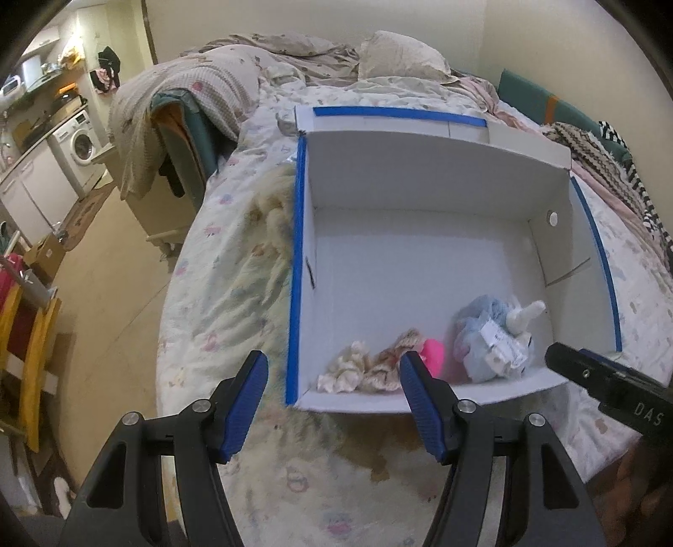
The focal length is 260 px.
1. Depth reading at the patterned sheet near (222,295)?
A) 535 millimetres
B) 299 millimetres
B)
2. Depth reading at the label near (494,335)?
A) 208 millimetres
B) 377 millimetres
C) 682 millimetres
A)
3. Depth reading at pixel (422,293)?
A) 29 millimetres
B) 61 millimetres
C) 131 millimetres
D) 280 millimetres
D)
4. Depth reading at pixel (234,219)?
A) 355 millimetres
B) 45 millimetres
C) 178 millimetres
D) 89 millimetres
A)
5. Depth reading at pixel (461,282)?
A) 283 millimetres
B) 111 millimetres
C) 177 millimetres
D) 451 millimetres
A)
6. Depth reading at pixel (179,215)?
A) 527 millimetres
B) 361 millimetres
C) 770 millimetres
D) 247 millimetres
C)
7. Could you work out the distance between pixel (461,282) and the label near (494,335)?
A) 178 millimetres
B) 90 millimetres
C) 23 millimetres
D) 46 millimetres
B)
